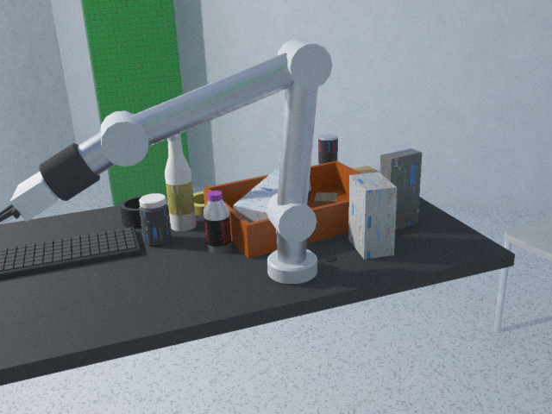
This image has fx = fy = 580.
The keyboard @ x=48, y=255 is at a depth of 1.22 m.
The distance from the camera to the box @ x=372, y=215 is 1.15 m.
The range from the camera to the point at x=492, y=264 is 1.18 m.
